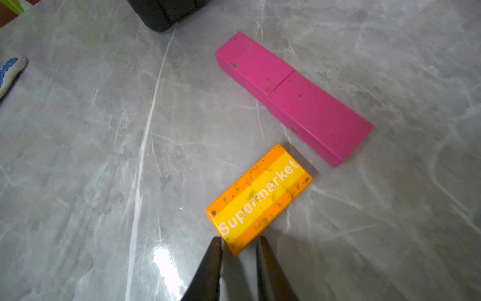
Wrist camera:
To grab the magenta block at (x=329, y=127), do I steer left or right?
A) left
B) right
B
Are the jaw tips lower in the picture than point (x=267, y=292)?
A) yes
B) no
B
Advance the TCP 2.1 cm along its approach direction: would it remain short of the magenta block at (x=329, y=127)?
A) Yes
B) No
A
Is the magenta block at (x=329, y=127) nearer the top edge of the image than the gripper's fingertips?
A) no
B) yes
B
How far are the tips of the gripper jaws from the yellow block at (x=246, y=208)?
2.1 cm
